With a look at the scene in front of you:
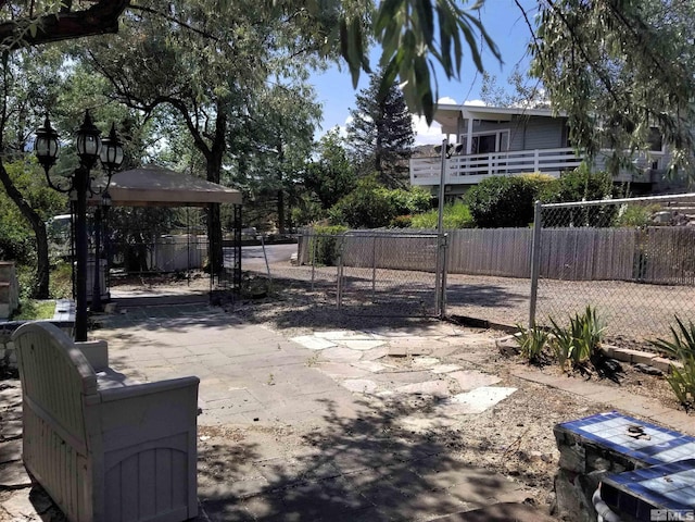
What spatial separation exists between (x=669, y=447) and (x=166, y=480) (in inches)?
95.7

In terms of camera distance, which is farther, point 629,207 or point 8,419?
point 629,207

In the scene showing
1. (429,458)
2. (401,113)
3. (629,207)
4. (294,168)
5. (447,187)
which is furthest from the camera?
(401,113)

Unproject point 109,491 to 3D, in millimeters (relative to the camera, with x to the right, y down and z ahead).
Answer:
(-1142, 1101, 2561)

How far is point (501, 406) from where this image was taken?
4.88 metres

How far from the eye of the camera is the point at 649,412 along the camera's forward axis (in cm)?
452

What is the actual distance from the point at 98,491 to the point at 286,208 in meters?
38.5

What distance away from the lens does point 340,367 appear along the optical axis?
20.7ft

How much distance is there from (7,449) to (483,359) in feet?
16.0

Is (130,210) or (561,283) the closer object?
(561,283)

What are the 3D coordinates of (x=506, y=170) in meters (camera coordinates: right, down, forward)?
(6.71, -3.83, 22.55)

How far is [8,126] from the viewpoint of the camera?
1688 centimetres

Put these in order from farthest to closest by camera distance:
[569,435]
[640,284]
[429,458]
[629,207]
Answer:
[629,207] → [640,284] → [429,458] → [569,435]

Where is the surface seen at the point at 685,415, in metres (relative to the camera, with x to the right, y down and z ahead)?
(2.79, 1.28, 4.40)

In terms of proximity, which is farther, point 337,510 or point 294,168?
point 294,168

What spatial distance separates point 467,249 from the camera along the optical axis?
17141 millimetres

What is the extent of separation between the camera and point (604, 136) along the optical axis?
18.1ft

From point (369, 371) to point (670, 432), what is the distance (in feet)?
12.4

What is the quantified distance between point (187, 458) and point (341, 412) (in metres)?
2.12

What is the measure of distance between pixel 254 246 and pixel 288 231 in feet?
22.8

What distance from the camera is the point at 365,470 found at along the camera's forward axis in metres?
3.62

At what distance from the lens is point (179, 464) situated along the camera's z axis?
2.81m

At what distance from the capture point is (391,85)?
5.35ft
